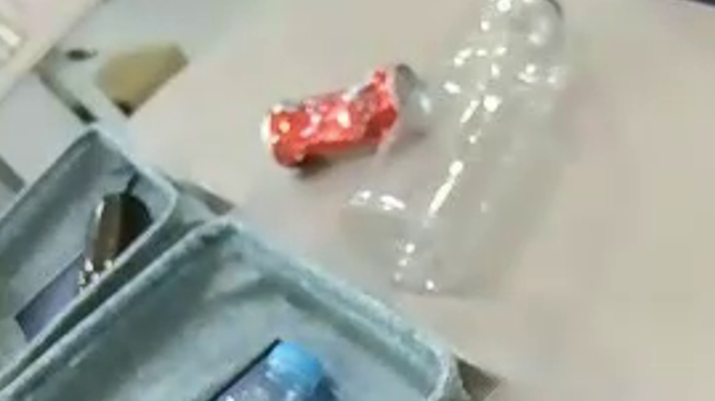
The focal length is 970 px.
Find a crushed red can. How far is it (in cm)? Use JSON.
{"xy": [325, 126], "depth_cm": 72.0}
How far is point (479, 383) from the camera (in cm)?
50.8
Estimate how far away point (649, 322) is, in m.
0.460
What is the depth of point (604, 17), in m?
0.644
